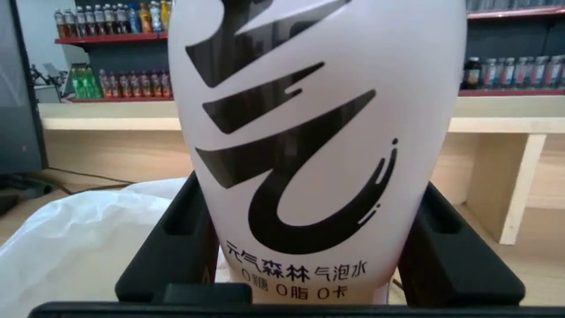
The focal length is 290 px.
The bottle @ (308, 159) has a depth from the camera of 0.062 metres.
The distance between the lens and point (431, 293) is 0.075 metres.
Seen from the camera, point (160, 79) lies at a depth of 1.846 metres.
